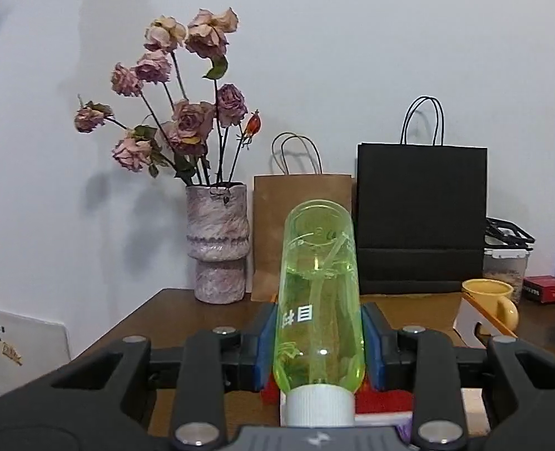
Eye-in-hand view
closest to cam between pixel (534, 129) and pixel (495, 379)? pixel (495, 379)
pixel (25, 46) vs pixel (368, 157), which is further away pixel (25, 46)
Taking 50 cm as the threshold, is pixel (435, 225) beyond it from the camera? yes
How far is pixel (263, 233) from me, looking through this camera? 87.2 cm
